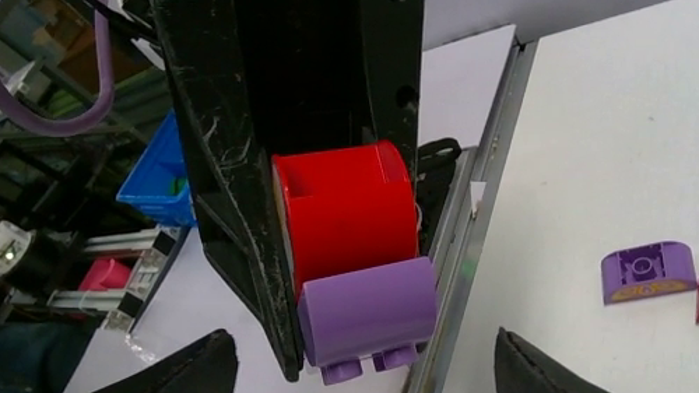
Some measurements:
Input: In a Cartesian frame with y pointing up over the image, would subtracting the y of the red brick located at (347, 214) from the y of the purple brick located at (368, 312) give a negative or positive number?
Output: negative
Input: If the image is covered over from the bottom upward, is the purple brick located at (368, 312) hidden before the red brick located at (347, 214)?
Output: yes
